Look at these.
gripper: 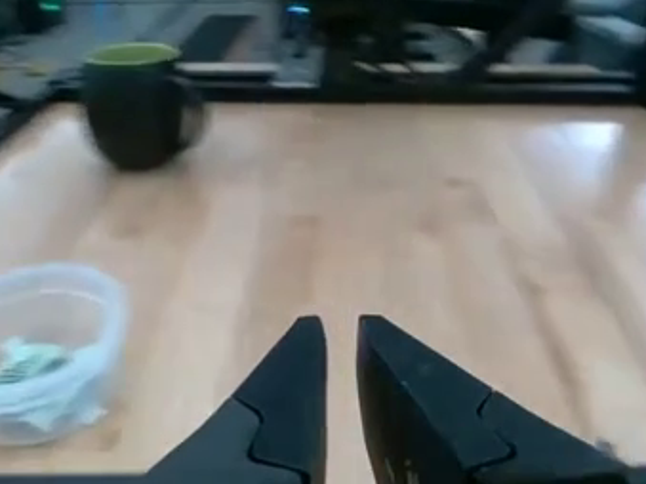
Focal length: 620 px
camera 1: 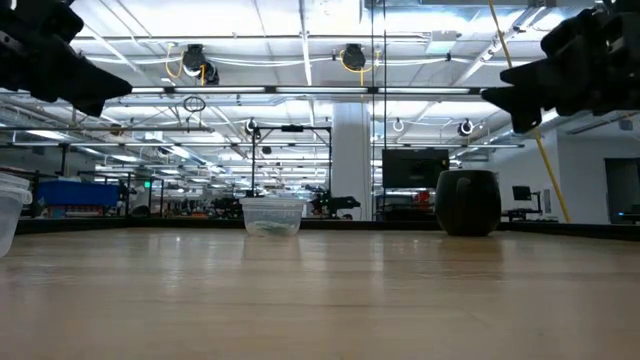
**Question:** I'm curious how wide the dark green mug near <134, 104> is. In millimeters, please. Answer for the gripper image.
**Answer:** Around 97 millimetres

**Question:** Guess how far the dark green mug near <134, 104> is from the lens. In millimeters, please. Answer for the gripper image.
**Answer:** Around 552 millimetres

